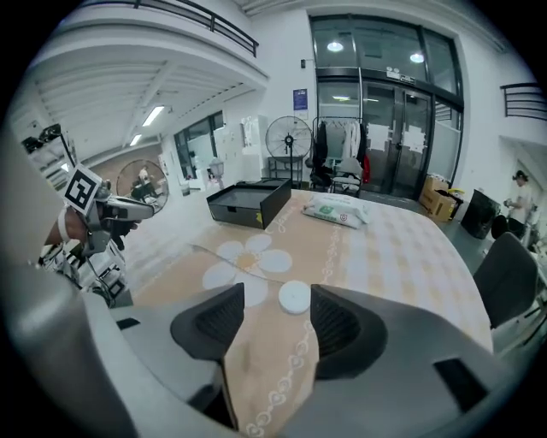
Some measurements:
(1) whats closer to the camera pixel (301, 275) or pixel (297, 220)
Solution: Pixel (301, 275).
(2) What's the depth of the tape measure located at (295, 296) in this frame?
Solution: 18.1 centimeters.
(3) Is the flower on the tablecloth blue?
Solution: No, the large flower on the tablecloth has white petals.
(4) Find how much deeper pixel (280, 142) is than pixel (208, 238) in this image.
Solution: 225.4 centimeters.
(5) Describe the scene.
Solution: A gripper reaches over a table covered with a tan and checked cloth, with a small round white object between its jaws. An open black box and a white and green packet sit further back on the table. Behind it is a bright white room with fans, a clothes rack, cardboard boxes and tall dark-framed glass doors.
(6) What's the straight distance from the tape measure located at (295, 296) over to pixel (208, 238)?
Solution: 27.4 centimeters.
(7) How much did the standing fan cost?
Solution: The photo can't show what the fan cost, so I can't tell.
